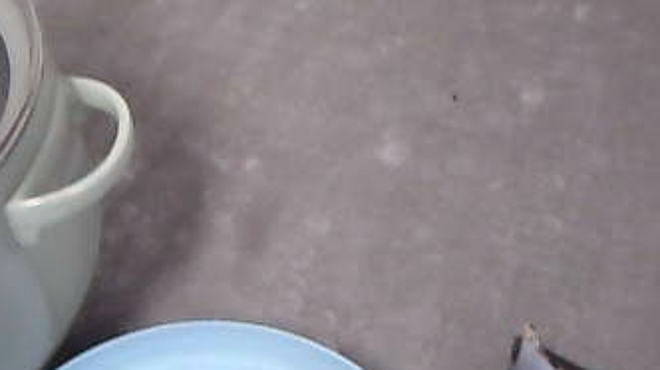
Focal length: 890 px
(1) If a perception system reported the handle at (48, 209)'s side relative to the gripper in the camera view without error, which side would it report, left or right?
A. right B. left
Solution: B.
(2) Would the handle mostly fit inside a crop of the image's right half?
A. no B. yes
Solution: A.
